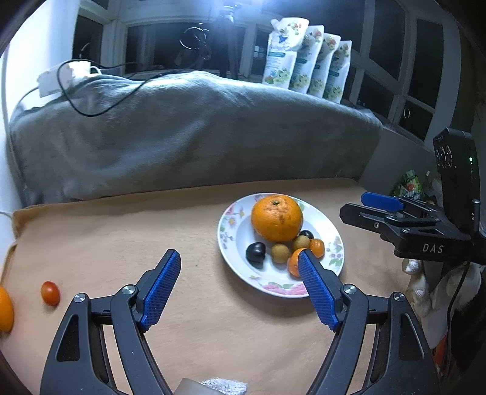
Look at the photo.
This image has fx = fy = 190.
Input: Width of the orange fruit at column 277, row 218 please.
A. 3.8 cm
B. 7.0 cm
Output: B. 7.0 cm
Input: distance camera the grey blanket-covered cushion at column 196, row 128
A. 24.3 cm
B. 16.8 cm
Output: A. 24.3 cm
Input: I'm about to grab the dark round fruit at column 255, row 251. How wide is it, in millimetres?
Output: 24 mm
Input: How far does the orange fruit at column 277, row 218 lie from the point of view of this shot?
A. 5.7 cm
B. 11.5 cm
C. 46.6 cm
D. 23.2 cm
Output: D. 23.2 cm
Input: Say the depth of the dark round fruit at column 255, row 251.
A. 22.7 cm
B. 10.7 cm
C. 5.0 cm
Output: A. 22.7 cm
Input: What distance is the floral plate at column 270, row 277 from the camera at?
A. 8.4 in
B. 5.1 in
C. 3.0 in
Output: A. 8.4 in
